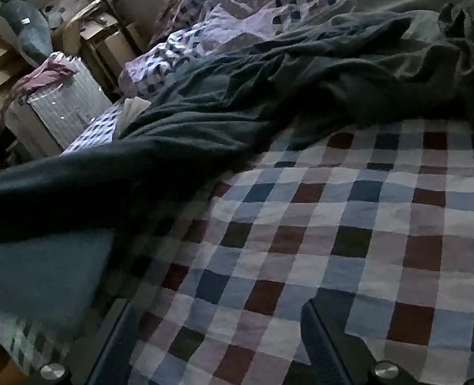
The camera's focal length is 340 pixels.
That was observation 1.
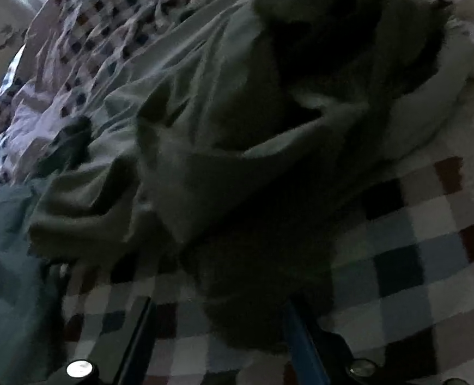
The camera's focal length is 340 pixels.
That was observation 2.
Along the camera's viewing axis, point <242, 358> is 6.4 inches out.
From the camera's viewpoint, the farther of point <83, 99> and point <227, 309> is point <83, 99>.
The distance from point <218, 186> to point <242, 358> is 3.8 inches.
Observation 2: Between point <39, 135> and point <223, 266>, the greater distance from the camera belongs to point <39, 135>.
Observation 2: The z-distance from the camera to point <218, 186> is 5.1 inches.
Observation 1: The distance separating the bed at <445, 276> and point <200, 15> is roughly 40.6 inches.
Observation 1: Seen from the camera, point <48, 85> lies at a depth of 50.5 inches.
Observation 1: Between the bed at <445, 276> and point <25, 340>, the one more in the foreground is the bed at <445, 276>.
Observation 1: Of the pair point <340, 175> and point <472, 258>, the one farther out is point <340, 175>.
